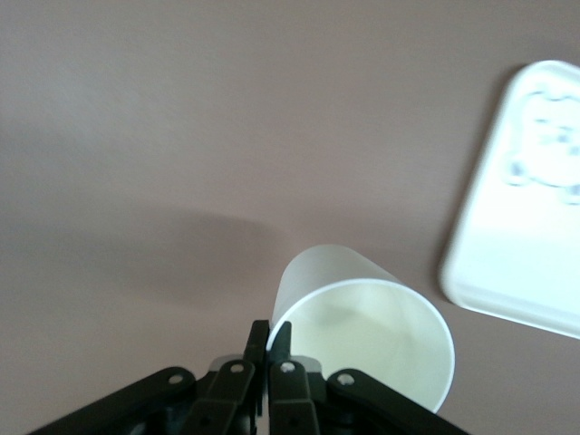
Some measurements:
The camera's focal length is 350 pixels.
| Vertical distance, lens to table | 11.5 inches |
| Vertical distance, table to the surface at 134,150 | 0.0 inches |
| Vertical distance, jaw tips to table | 5.5 inches |
